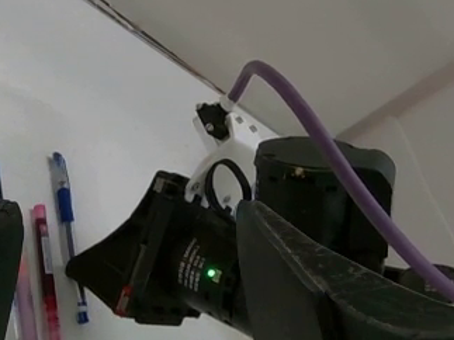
the red pen at pixel (47, 266) left/right of gripper - left
remaining TCP advance to the red pen at pixel (47, 266) - 4.3 inches
